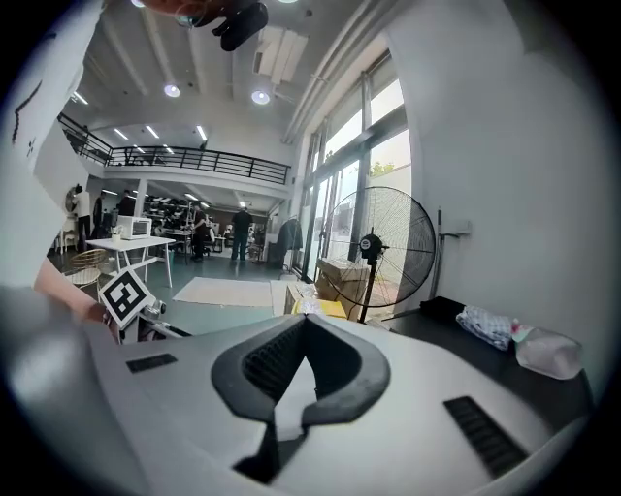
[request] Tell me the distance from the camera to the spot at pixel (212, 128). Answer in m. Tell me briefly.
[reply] Roughly 4.32 metres.
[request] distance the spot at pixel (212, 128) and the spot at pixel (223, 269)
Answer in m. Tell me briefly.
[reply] Roughly 5.56 metres in a straight line.
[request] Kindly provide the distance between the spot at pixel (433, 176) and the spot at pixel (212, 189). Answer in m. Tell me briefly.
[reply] About 6.60 metres.
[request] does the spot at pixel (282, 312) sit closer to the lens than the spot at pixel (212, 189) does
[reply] yes
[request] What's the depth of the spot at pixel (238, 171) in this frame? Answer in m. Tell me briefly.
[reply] 5.08 metres or so.
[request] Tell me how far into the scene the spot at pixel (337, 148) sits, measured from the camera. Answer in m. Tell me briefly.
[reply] Its depth is about 2.94 metres.
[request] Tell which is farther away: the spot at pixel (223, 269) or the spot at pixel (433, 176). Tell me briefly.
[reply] The farther one is the spot at pixel (223, 269).
